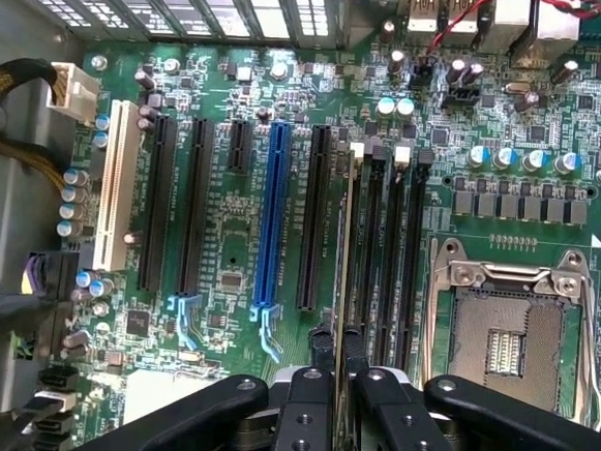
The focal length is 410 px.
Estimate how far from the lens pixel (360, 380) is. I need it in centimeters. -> That's 11.0 cm.
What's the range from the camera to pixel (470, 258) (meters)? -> It's 0.193 m away.
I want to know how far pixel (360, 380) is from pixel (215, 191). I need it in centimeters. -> Straight line: 13.1 cm.
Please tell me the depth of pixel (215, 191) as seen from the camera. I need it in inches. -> I'd estimate 8.3 in.
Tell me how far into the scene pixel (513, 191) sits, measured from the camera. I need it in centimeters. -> About 19.3 cm from the camera.
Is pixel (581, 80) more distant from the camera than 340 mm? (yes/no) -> no
